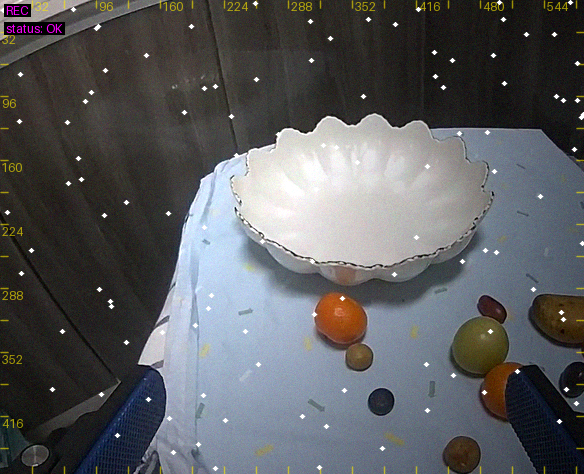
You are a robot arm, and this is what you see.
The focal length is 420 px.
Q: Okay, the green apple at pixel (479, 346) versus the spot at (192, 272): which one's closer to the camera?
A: green apple at pixel (479, 346)
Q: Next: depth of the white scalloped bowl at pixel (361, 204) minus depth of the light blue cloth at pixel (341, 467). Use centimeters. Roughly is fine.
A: 23
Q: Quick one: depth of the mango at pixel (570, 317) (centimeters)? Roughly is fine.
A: 30
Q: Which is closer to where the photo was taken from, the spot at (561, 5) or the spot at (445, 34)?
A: spot at (561, 5)
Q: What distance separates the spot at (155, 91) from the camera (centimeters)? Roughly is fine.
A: 56
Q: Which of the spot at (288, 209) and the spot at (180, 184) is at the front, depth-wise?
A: spot at (288, 209)
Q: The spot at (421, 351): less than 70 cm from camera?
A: yes
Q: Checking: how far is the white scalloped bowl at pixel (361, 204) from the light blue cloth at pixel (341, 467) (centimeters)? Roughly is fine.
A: 31
